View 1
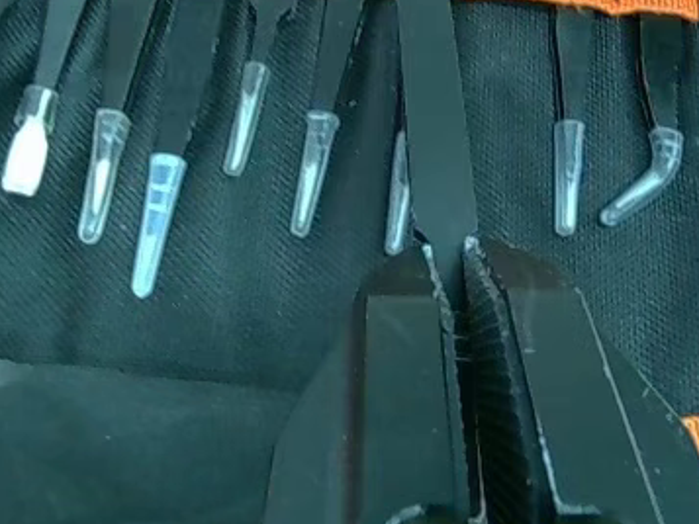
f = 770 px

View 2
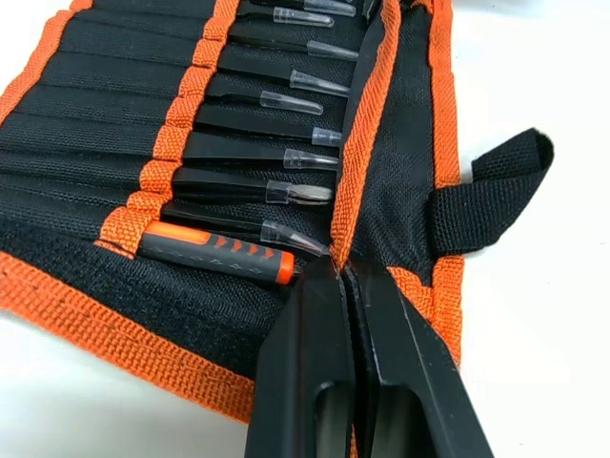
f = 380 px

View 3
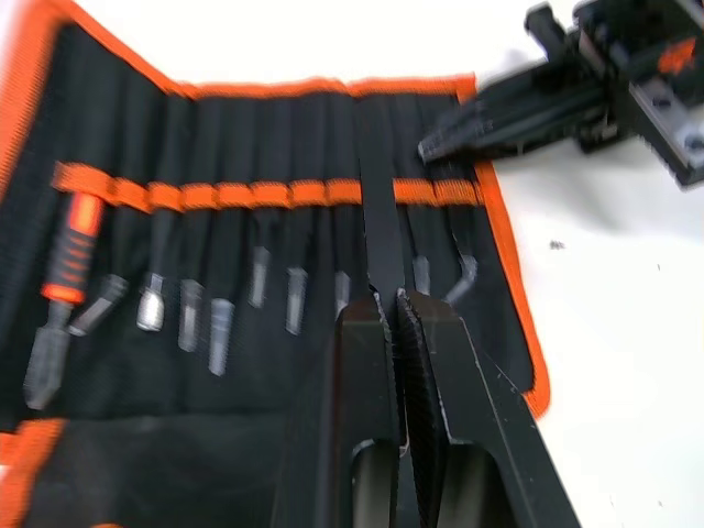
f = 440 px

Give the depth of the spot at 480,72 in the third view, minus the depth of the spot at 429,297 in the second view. 124 millimeters
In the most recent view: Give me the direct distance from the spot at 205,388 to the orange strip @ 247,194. 79 millimeters
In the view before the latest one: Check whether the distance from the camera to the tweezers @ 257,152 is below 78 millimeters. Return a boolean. false
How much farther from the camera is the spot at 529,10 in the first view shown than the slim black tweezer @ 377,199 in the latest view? 35 millimeters
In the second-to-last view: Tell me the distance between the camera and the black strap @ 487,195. 111 millimeters
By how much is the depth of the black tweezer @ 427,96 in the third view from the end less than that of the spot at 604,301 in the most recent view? 55 millimeters
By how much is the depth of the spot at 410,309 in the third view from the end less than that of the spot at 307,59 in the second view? 71 millimeters
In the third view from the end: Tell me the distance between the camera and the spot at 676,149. 149 millimeters
